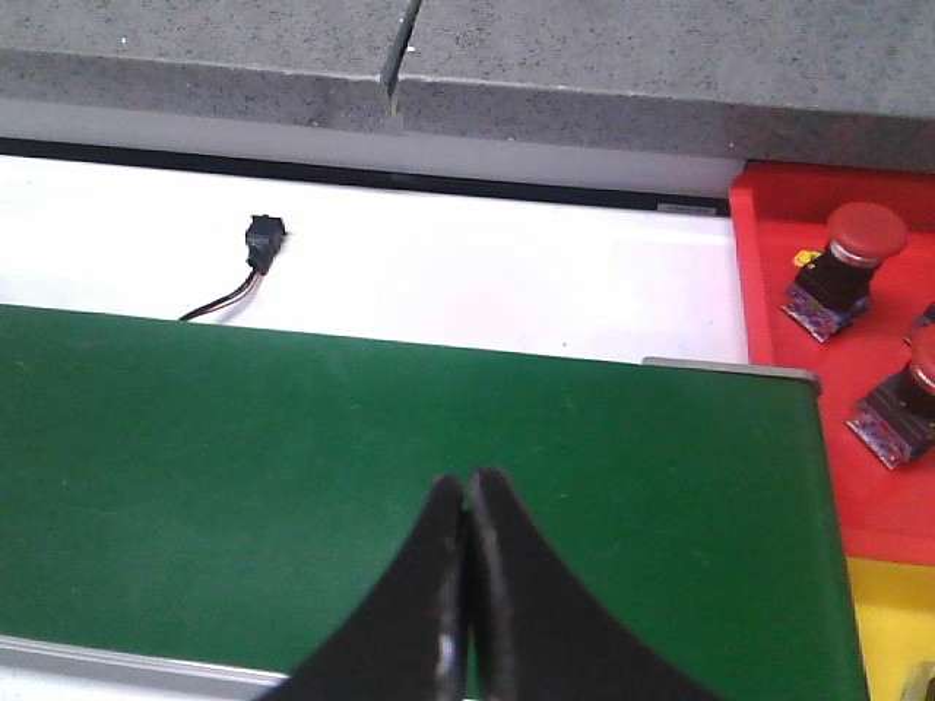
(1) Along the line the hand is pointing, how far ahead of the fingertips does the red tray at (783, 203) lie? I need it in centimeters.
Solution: About 36.2 centimeters
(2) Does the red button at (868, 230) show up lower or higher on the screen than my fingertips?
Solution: Higher
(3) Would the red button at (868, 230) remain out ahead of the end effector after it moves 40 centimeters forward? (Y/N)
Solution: N
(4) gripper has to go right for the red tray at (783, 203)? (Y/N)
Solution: Y
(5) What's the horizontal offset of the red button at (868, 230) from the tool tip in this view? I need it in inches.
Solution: Right: 7.8 inches
